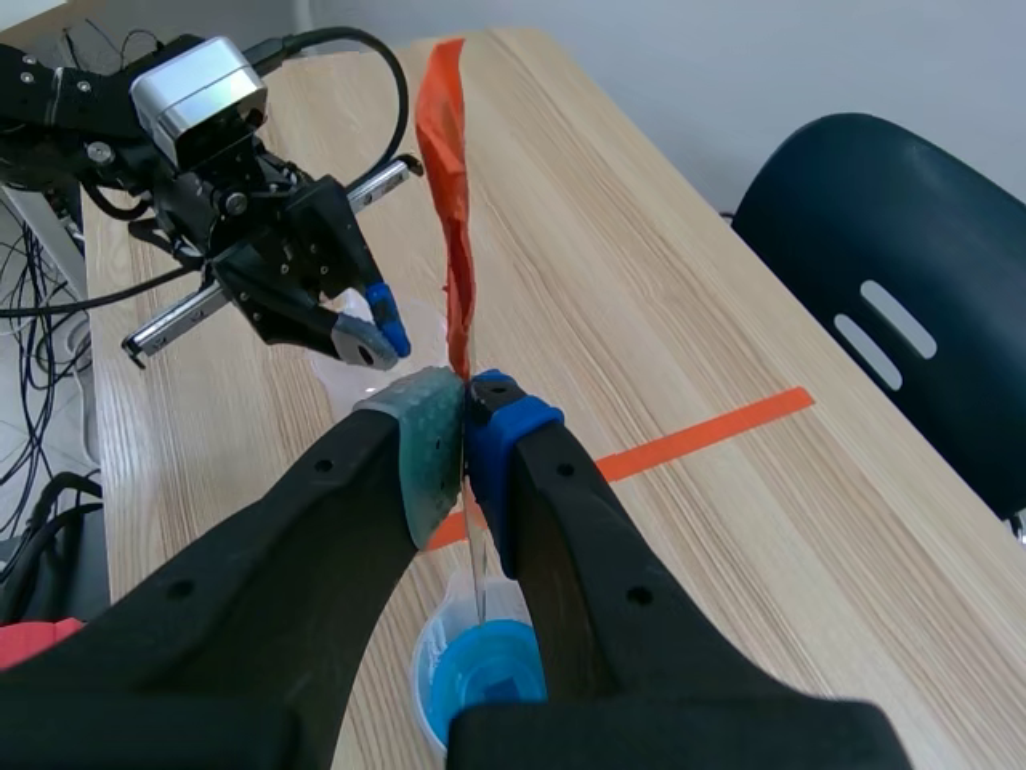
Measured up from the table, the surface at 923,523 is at 0 centimeters.
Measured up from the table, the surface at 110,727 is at 37 centimeters.
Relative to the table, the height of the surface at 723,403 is 0 centimeters.
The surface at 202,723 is 37 centimeters above the table.
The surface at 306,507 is 35 centimeters above the table.
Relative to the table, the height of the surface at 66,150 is 23 centimeters.
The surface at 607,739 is 37 centimeters above the table.
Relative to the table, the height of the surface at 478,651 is 3 centimeters.
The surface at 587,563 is 35 centimeters above the table.
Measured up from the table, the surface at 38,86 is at 25 centimeters.
